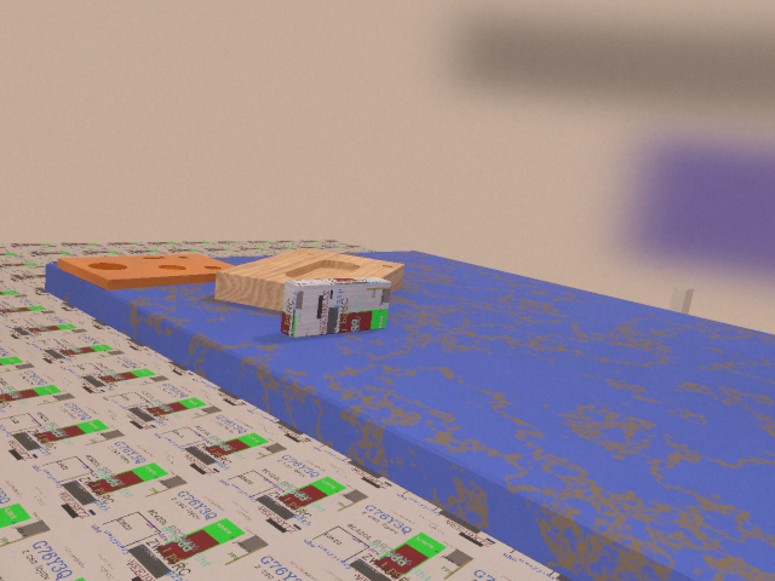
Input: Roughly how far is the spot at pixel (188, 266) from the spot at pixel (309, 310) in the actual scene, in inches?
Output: 8.8 inches
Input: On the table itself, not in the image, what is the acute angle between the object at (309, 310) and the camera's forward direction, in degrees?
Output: 47 deg
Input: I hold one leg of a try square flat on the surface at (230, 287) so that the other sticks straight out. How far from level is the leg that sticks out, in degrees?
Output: 0 deg
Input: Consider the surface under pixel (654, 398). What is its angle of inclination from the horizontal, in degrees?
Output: 0 deg
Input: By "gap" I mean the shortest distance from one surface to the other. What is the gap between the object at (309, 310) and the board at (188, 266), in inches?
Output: 6.6 inches
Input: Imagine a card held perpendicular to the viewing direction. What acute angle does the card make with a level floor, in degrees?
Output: 79 deg
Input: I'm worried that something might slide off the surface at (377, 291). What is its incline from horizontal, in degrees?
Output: 90 deg
